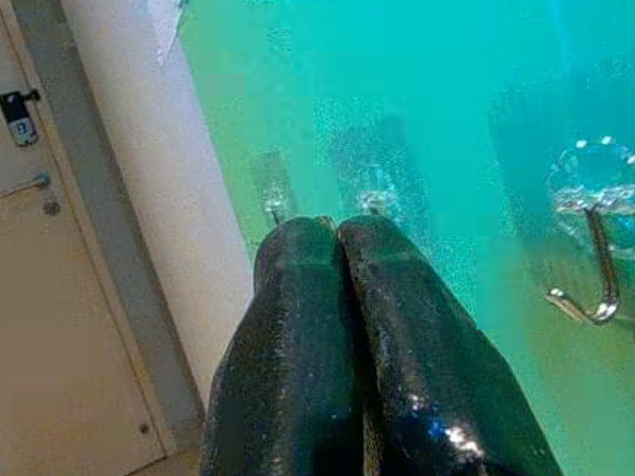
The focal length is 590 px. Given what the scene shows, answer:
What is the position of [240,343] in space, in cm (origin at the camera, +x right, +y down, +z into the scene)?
(-0.9, 1.2, 6.7)

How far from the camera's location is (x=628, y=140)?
0.110 meters

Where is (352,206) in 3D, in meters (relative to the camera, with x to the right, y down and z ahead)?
(0.013, -0.012, 0.220)

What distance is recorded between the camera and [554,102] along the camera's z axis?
12.1 centimetres

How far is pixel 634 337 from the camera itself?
125mm

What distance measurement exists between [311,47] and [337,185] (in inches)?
2.06

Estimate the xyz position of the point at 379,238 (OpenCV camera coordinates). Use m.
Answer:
(0.009, 0.000, 0.085)

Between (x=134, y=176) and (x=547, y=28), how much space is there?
637 mm

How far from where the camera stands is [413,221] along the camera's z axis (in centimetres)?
18.5

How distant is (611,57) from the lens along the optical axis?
0.352 ft

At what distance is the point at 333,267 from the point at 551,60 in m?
0.072

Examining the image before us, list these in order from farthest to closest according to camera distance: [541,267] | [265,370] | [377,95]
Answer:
[377,95]
[541,267]
[265,370]

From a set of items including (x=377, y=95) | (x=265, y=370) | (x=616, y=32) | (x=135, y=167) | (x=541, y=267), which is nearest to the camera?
(x=265, y=370)

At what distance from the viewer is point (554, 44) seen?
11.6 cm

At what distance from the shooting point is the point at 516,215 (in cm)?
14.2

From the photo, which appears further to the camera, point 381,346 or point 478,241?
point 478,241

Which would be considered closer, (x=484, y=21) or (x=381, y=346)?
(x=381, y=346)

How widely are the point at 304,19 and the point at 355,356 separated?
16.5 centimetres

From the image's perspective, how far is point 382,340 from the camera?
0.067 metres

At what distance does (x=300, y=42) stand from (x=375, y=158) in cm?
5.8

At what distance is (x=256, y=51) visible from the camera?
26.0 cm

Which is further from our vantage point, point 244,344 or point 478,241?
point 478,241

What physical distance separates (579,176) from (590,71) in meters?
0.022
